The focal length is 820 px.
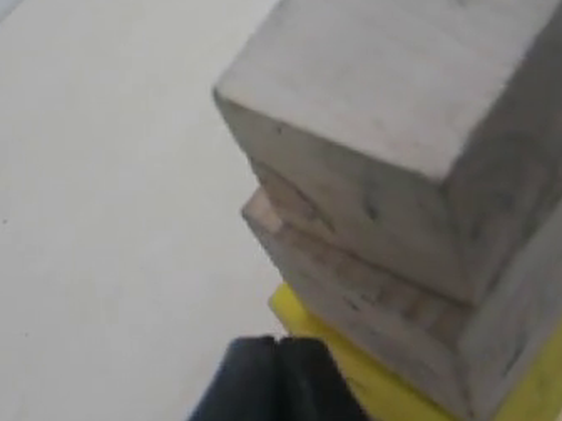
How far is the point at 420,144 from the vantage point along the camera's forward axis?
0.345 feet

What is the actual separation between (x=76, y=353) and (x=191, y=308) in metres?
0.057

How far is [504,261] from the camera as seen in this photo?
0.134 meters

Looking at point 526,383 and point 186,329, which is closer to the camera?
point 526,383

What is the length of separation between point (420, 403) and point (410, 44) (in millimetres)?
93

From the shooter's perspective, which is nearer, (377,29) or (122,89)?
(377,29)

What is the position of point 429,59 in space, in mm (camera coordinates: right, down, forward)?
(20, -21, 112)

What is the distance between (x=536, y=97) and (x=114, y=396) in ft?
0.929

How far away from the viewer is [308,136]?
11.2cm

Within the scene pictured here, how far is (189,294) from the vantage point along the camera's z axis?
1.229ft

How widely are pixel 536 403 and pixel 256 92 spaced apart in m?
0.120

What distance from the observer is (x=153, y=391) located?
355mm

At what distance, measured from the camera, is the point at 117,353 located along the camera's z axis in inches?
14.54

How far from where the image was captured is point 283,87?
4.55 inches

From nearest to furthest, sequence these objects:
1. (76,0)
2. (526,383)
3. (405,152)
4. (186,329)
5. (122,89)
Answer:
(405,152) < (526,383) < (186,329) < (122,89) < (76,0)

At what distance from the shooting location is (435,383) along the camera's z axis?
0.162 meters

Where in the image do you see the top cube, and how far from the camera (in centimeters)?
(412, 67), 11.2 centimeters

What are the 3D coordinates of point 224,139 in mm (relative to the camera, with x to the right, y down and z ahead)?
(-29, -36, 417)
